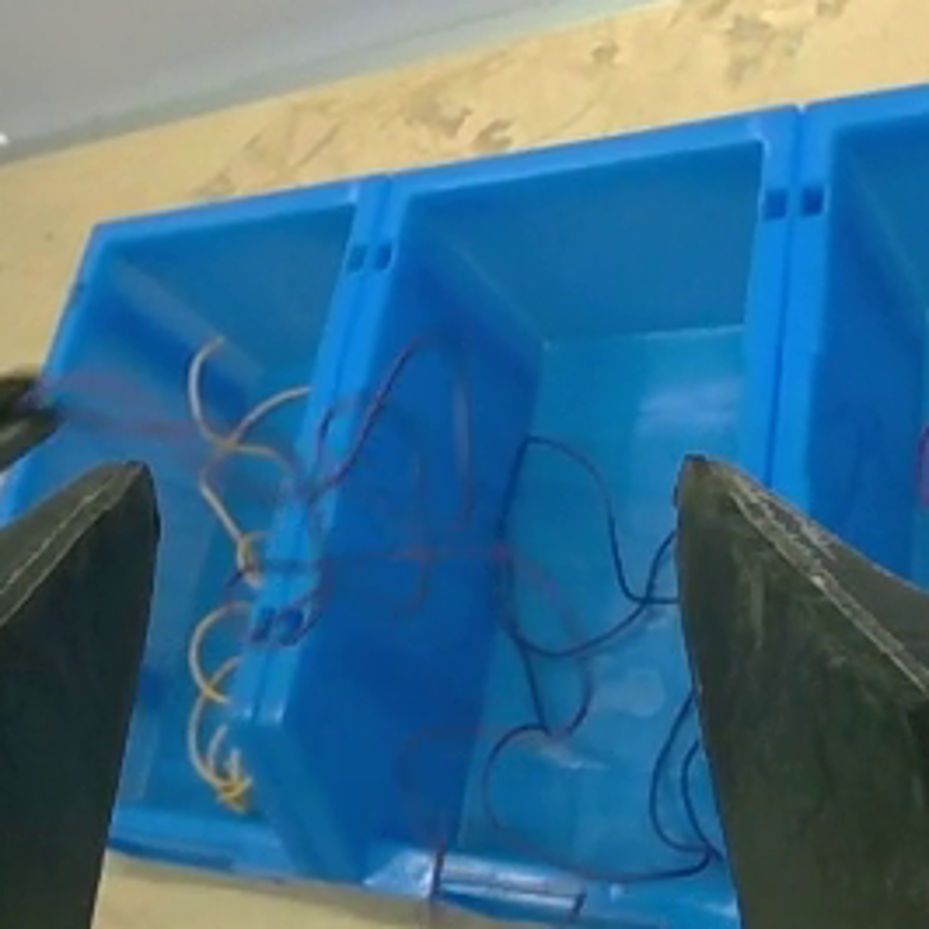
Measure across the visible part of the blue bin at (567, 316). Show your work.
Real span ~ 23.9 cm
Edges: (480, 904), (537, 155)
Span in pixels = sqrt((537 - 480)**2 + (904 - 155)**2) = 751 px
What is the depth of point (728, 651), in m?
0.12
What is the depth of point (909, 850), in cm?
7.8
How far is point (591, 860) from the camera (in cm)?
45.4
